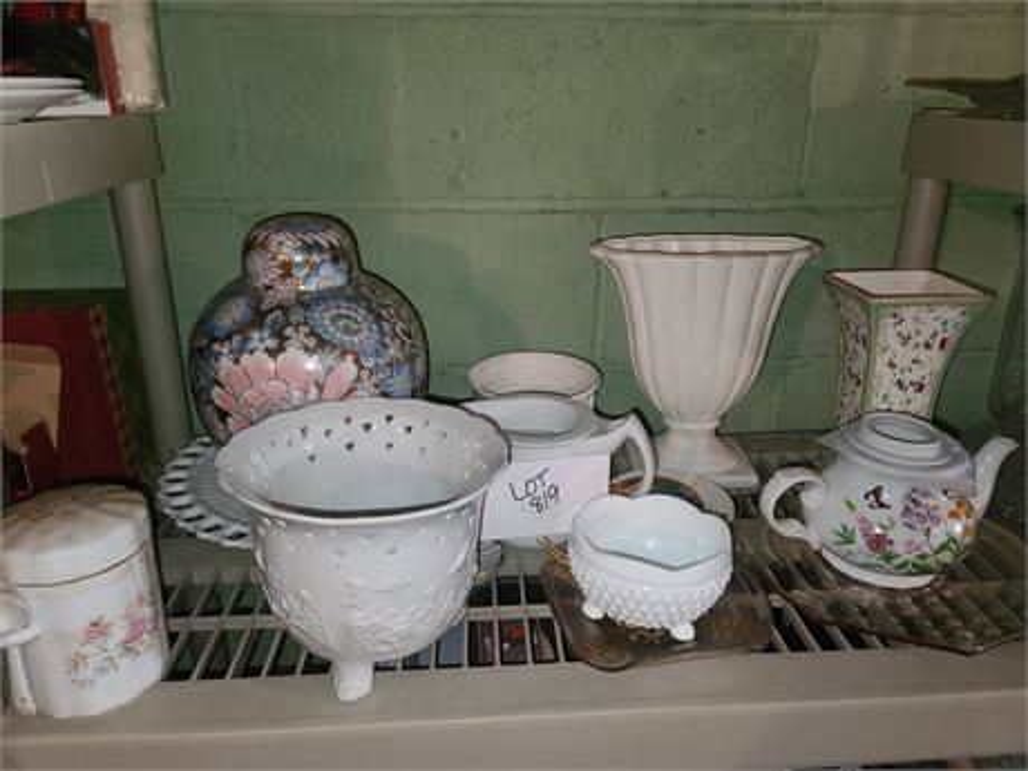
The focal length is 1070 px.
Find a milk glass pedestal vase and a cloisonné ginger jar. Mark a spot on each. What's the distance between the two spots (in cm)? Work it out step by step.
Milk glass pedestal vase: pixel (700, 334), depth ≈ 107.0 cm
Cloisonné ginger jar: pixel (302, 329), depth ≈ 97.9 cm
Difference across the image ≈ 37.9 cm
Depth difference = 107.0 − 97.9 = 9.1 cm
Distance = √(difference across the image² + depth difference²) = √(37.9² + 9.1²) = 39.0 cm
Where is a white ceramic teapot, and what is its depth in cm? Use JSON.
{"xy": [890, 499], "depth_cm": 91.5}
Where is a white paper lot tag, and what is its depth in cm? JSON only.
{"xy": [541, 497], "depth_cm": 95.2}
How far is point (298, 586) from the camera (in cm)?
79.3
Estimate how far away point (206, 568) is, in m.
1.001
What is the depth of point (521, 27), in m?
1.150
